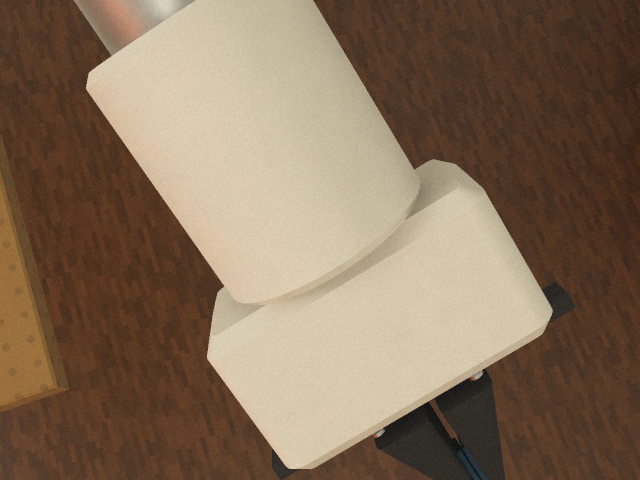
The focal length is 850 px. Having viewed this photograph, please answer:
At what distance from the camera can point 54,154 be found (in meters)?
1.425

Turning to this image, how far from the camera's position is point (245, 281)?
23.4 cm

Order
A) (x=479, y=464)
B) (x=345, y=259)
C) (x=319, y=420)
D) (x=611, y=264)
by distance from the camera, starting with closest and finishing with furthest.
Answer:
(x=345, y=259), (x=319, y=420), (x=479, y=464), (x=611, y=264)

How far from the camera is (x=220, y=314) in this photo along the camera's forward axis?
25.6cm

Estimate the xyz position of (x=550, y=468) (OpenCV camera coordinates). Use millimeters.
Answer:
(355, 352, 1306)

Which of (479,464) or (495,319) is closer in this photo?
(495,319)

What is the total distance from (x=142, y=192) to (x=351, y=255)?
4.024 feet

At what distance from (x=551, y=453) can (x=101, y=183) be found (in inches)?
33.25

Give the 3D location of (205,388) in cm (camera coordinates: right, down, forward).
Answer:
(-18.1, 23.4, 133.6)

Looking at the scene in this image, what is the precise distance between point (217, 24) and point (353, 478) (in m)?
1.178

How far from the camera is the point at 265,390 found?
0.242 m

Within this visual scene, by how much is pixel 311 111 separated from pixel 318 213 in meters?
0.026

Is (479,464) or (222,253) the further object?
(479,464)

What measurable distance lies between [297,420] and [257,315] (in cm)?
3.3

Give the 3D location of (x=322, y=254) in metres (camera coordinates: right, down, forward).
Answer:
(0.001, 0.004, 0.223)

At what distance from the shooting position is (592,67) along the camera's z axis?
1.458m

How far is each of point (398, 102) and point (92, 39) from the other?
0.542 metres

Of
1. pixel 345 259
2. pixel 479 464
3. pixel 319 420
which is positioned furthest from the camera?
pixel 479 464

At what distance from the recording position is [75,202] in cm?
140.6

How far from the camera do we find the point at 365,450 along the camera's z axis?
131.3 centimetres

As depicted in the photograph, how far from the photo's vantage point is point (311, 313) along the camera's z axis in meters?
0.236

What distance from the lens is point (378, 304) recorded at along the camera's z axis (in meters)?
0.237
